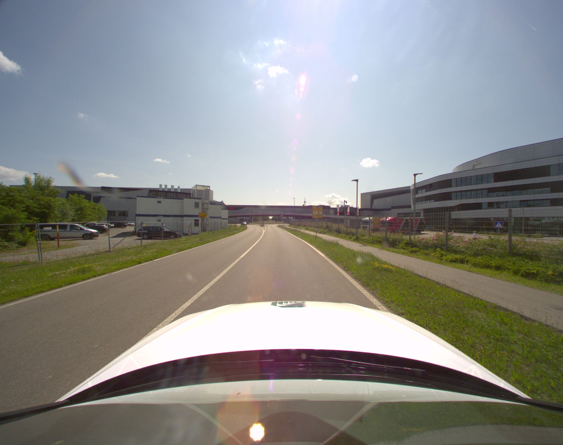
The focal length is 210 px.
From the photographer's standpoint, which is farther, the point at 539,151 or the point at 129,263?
the point at 539,151

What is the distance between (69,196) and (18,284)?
4553cm

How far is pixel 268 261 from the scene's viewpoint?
801 centimetres

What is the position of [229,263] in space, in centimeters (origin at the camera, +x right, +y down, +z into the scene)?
(-212, 158, 805)

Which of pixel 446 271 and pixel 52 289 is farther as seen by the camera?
pixel 446 271

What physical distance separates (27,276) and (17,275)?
33 cm

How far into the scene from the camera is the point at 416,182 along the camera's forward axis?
1521cm

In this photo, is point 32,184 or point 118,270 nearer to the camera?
point 118,270

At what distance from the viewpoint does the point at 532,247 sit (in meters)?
6.75

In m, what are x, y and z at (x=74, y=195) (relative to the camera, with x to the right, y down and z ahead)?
(-39.77, -4.86, 39.75)

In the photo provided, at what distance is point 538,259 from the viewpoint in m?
6.37

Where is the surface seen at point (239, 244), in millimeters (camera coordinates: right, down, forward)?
(-3201, 1631, 14781)

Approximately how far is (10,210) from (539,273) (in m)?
36.5

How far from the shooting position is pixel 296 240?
16996 mm

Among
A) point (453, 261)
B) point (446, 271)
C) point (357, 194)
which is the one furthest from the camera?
point (357, 194)

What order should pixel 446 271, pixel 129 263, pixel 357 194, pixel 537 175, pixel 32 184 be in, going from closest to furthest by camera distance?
pixel 446 271
pixel 129 263
pixel 357 194
pixel 32 184
pixel 537 175

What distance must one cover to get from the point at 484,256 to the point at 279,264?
747cm

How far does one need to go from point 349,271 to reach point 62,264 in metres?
10.9

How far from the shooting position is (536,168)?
52.5 meters

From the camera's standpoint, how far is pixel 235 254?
1019cm

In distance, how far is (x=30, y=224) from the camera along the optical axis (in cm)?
955

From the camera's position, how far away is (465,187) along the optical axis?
64324mm

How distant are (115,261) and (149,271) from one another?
2.32 meters
